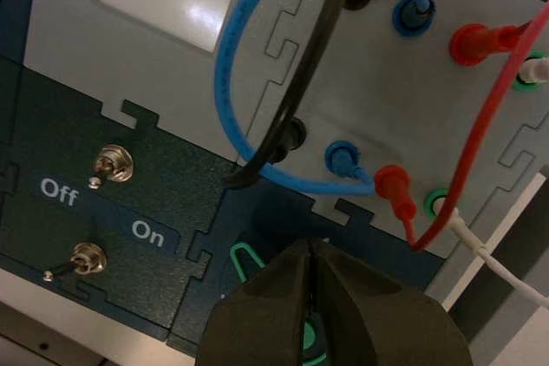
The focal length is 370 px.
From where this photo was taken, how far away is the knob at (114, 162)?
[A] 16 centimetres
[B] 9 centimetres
A
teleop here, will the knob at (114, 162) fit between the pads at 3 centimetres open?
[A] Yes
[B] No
A
